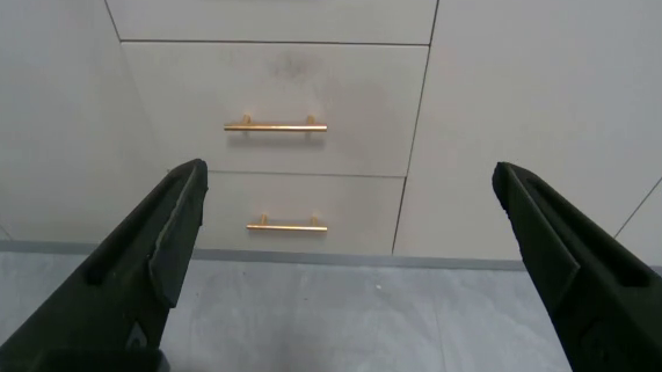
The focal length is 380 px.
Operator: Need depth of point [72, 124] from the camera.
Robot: Approx. 57.4 centimetres.
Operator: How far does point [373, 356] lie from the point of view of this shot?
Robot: Approx. 72.0 centimetres.
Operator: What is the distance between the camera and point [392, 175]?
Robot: Approx. 60.6 centimetres.
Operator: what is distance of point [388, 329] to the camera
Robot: Approx. 75.7 centimetres.
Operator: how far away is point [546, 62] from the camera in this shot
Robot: Approx. 47.4 centimetres.
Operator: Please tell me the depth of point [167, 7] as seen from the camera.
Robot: Approx. 44.5 centimetres.
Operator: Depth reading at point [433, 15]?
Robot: Approx. 43.8 centimetres.
